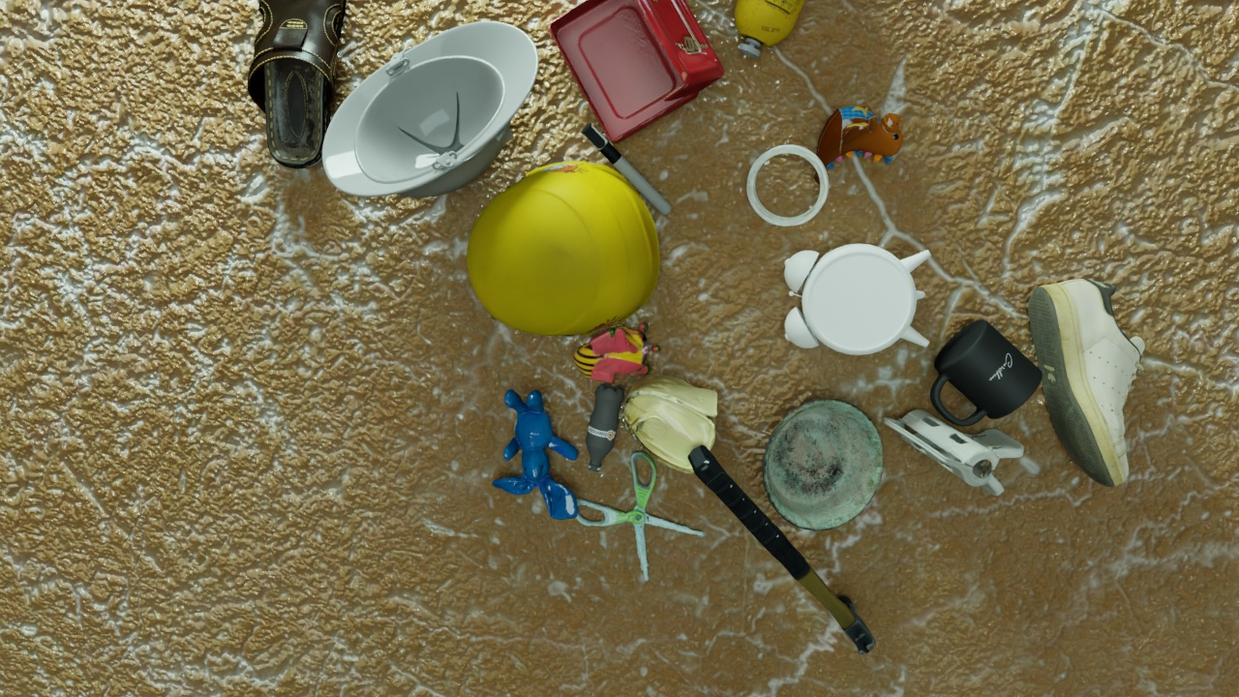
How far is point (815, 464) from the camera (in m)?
1.041
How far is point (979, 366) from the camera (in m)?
0.982
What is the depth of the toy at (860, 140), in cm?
101.8
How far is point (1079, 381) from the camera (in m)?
0.970
